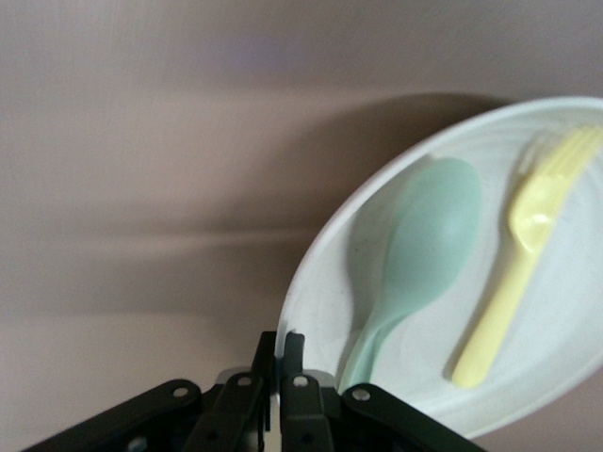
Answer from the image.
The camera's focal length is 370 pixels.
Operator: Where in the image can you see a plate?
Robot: (325,283)
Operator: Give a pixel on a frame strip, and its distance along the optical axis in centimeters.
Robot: No frame strip in this image
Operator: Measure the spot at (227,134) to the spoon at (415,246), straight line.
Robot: 9.0 cm
